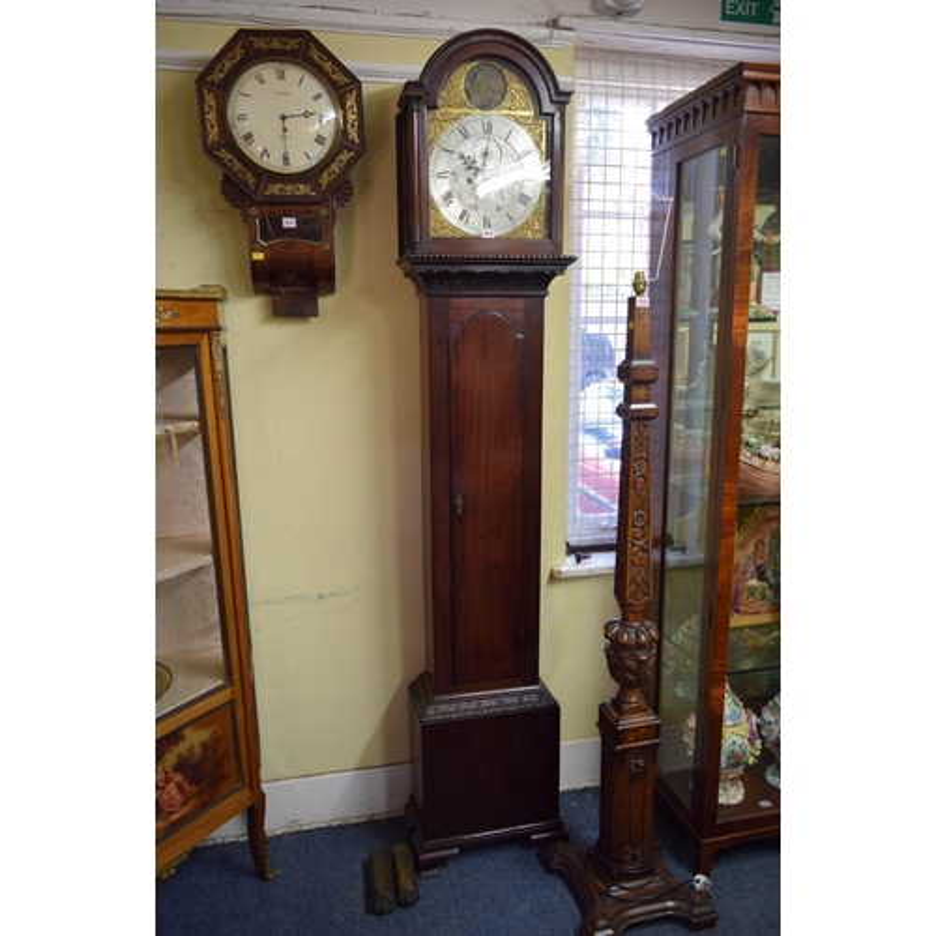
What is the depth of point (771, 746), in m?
1.979
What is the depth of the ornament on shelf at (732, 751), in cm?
191.2
